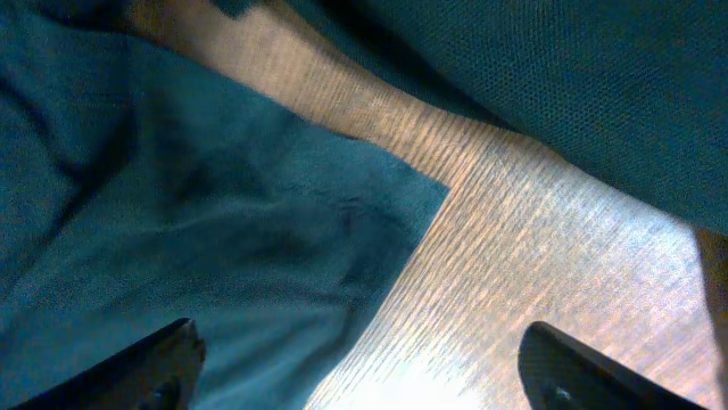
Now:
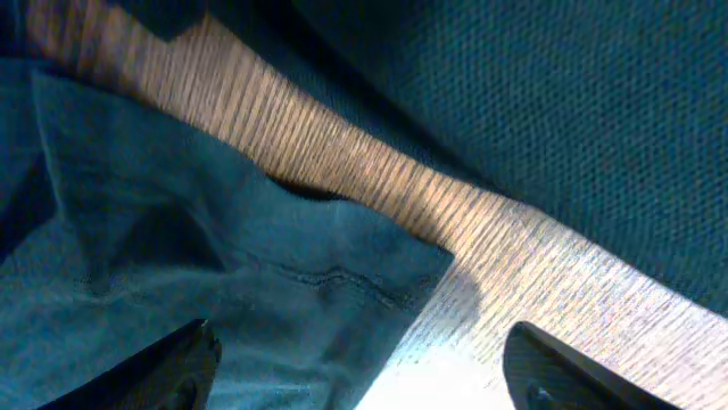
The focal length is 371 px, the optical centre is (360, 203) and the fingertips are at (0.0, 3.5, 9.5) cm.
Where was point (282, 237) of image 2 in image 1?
[318, 167]
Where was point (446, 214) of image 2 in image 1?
[443, 156]
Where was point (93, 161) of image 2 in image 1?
[170, 110]
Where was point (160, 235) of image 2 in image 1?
[220, 171]
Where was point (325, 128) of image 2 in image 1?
[351, 87]
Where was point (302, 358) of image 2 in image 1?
[325, 282]
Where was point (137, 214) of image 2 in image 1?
[202, 154]
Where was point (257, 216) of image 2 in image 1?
[299, 150]
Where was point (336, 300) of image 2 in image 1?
[355, 228]
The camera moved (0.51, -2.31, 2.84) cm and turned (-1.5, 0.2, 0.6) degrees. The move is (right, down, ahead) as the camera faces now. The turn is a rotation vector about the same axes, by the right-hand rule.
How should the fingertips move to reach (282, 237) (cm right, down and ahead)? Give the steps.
Match in image 1: (318, 167)
Lens distortion: small
With the camera's turn undone = (318, 167) rotated by (1.5, -0.2, -0.6) degrees = (316, 158)
Parallax in y = 158 - 237 = -79 px
Pixels from centre = 158 - 203 = -45 px
Depth = (focal length * move down - pixels from centre * move ahead) / parallax = (371 * (-2.31) - (-45) * 2.84) / (-79) = (-857.01 - (-127.8)) / (-79) = -729.21 / (-79) = 9.2 cm
Right of the camera = (x - centre x) * depth / focal length = (282 - 360) * 9.2 / 371 = -1.9 cm
Down from the camera = (y - centre y) * depth / focal length = (237 - 203) * 9.2 / 371 = 0.8 cm
From the fingertips = (right, down, depth) - fingertips = (-1.9, 0.8, 9.2) - (0.0, 3.5, 9.5) = (-1.9, -2.7, -0.3) cm
Between the fingers? no
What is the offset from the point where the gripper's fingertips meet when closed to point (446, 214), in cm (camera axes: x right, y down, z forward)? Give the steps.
Match in image 1: (443, 156)
Lens distortion: small
With the camera's turn undone = (443, 156) rotated by (1.5, -0.2, -0.6) degrees = (441, 145)
Parallax in y = 145 - 214 = -69 px
Pixels from centre = 145 - 203 = -58 px
Depth = (focal length * move down - pixels from centre * move ahead) / parallax = (371 * (-2.31) - (-58) * 2.84) / (-69) = (-857.01 - (-164.72)) / (-69) = -692.29 / (-69) = 10.0 cm
Right of the camera = (x - centre x) * depth / focal length = (446 - 360) * 10.0 / 371 = 2.3 cm
Down from the camera = (y - centre y) * depth / focal length = (214 - 203) * 10.0 / 371 = 0.3 cm
From the fingertips = (right, down, depth) - fingertips = (2.3, 0.3, 10.0) - (0.0, 3.5, 9.5) = (2.3, -3.2, 0.5) cm
Between the fingers? no
